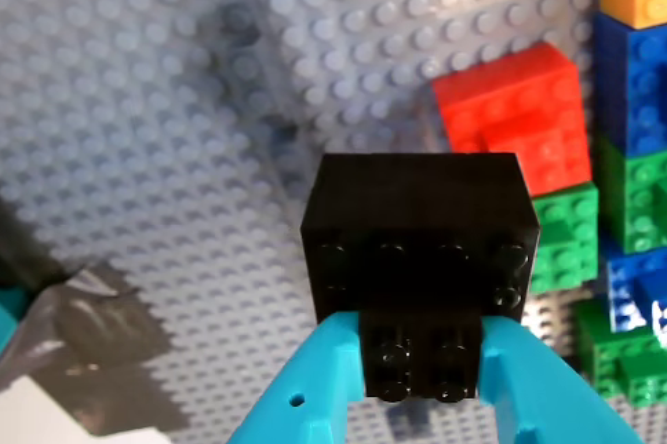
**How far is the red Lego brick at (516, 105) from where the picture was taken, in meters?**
0.105 m

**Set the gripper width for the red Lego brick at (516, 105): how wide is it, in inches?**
1.2 in

